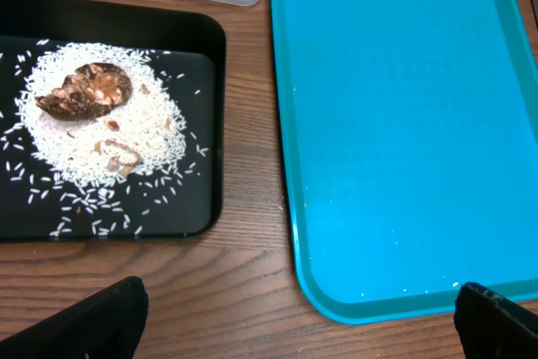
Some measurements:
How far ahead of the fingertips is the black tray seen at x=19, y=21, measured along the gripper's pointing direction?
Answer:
About 21.2 centimetres.
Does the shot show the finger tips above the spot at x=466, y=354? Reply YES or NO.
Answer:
YES.
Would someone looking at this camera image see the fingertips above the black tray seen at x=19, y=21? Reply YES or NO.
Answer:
NO.
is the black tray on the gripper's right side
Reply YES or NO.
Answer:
NO.
